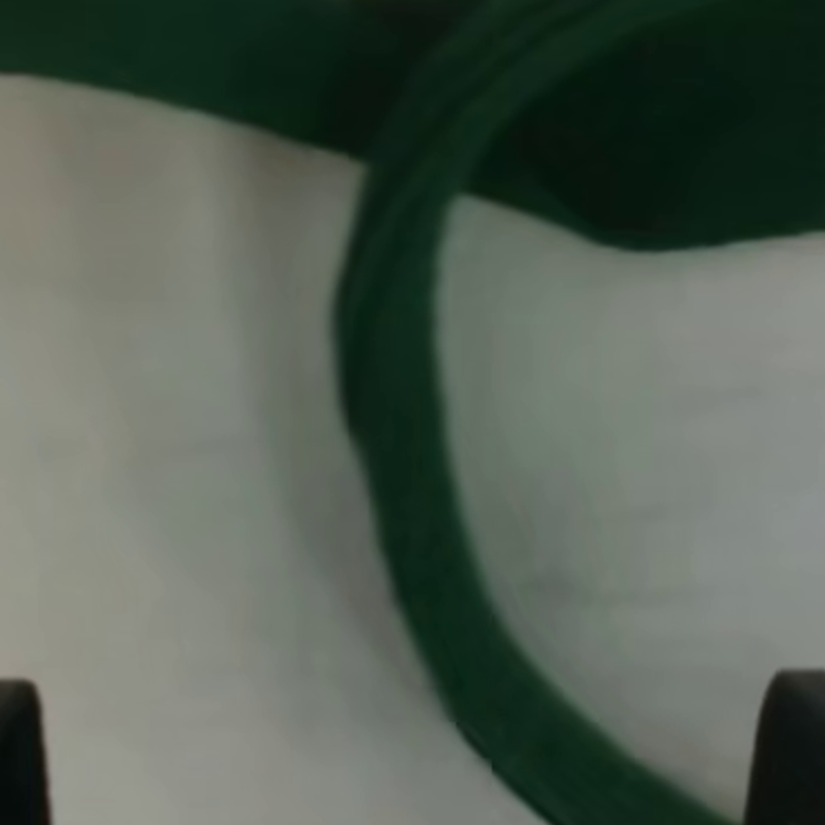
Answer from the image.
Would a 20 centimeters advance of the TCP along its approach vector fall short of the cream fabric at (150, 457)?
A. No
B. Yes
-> A. No
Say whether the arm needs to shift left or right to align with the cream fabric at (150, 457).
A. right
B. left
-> B. left
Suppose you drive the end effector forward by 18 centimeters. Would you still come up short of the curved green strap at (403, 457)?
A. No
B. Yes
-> A. No
